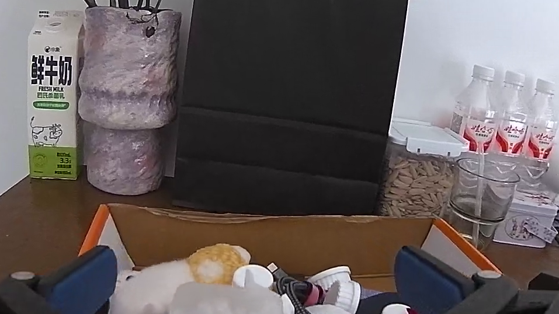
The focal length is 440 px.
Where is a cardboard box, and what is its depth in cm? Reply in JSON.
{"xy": [304, 247], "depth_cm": 40.7}
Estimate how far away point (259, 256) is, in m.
0.40
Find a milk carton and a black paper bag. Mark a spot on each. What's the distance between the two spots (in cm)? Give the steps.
Milk carton: at (56, 34), depth ≈ 52.5 cm
Black paper bag: at (294, 41), depth ≈ 50.2 cm
Offset across the image ≈ 31.0 cm
Depth offset = 52.5 - 50.2 = 2.3 cm
Distance = sqrt(offset across the image^2 + depth offset^2) = sqrt(31.0^2 + 2.3^2) = 31.1 cm
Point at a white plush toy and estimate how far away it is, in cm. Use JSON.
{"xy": [141, 300], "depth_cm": 28.9}
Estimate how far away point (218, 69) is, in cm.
51.4
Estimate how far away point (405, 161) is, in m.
0.53
